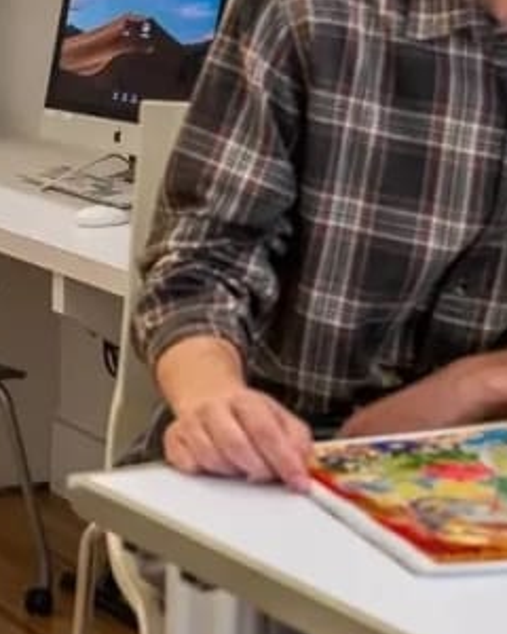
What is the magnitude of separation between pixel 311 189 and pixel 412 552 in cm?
53

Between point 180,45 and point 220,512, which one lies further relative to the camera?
point 180,45

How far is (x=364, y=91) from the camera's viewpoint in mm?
1819

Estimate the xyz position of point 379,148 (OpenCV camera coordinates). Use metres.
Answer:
(0.11, -0.14, 1.83)

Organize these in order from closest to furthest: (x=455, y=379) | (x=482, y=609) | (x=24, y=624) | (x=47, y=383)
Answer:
(x=482, y=609)
(x=455, y=379)
(x=24, y=624)
(x=47, y=383)

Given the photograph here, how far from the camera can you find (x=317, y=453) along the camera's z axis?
1608 millimetres

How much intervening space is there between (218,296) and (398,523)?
41 centimetres

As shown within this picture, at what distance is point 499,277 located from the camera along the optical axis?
6.20 ft

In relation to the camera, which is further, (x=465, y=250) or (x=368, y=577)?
(x=465, y=250)

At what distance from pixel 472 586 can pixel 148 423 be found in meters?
0.73

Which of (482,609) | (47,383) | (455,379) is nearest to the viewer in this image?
(482,609)

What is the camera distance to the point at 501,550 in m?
1.40

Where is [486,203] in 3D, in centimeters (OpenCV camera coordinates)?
(20, -10, 185)

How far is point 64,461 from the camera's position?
4.35 m

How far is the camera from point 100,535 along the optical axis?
2.14 metres

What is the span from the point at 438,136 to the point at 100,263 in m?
1.39

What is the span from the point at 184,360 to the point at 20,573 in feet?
7.30

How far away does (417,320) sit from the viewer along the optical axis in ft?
6.21

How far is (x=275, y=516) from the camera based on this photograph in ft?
4.85

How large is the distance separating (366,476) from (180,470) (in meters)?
0.14

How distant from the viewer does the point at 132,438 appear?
2080 mm

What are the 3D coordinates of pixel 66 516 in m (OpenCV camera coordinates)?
(-0.37, 0.40, 4.24)

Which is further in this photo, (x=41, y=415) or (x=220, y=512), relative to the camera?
(x=41, y=415)
